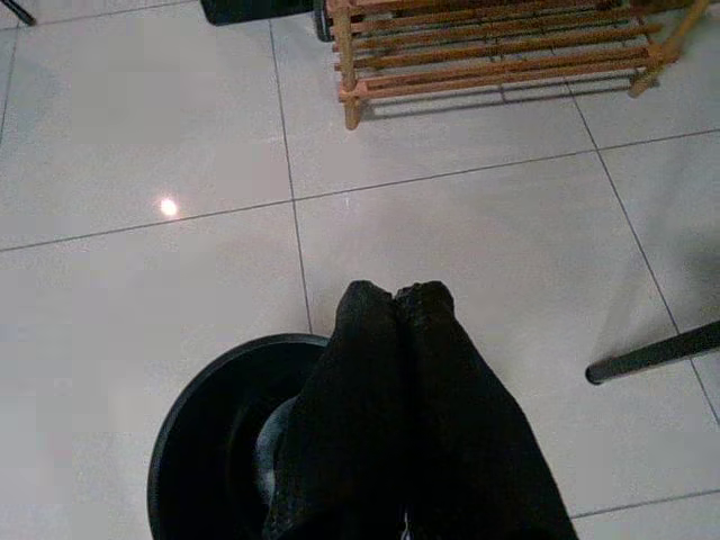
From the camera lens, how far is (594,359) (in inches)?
26.14

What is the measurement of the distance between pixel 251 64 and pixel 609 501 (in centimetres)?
92.6

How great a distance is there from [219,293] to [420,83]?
0.489 metres

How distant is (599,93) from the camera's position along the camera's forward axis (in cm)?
83.0

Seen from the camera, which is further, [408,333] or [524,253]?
[524,253]

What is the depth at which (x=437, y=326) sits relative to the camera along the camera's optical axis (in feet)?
0.244

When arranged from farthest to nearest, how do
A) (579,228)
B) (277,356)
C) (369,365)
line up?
(579,228)
(277,356)
(369,365)

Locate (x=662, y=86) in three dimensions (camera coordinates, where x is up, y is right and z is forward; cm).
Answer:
(32.9, 54.9, 83.0)

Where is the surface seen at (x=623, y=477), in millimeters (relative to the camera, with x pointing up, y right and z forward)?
(-284, 351, 609)

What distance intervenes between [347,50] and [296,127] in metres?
0.201

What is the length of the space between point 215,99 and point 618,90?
0.744 m

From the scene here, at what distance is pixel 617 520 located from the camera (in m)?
0.592

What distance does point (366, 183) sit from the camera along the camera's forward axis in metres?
0.781

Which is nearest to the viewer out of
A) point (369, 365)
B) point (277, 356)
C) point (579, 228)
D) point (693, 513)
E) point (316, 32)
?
point (369, 365)

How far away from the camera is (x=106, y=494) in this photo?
62.3 cm

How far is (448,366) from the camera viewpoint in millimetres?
67

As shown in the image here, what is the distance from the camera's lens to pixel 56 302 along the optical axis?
2.376 ft

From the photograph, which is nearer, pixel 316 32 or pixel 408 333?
pixel 408 333

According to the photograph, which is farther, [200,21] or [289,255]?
[200,21]

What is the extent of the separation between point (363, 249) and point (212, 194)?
28.2 cm

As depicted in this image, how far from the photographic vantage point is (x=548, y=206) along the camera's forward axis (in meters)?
0.756

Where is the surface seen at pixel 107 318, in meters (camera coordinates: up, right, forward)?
(-0.083, -0.400, 0.713)

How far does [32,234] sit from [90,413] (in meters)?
0.332
